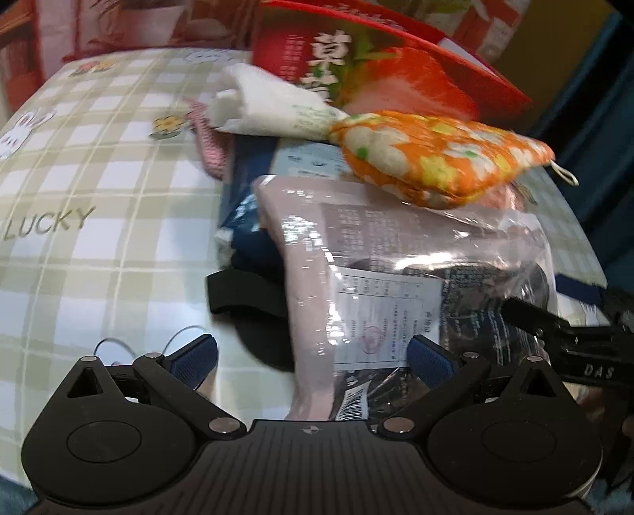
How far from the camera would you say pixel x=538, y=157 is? About 169 mm
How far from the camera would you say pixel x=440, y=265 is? About 157 mm
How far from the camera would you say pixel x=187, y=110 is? About 253 mm
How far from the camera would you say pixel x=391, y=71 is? About 215 mm
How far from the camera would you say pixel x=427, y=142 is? About 137 mm
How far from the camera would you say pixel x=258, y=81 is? About 168 mm
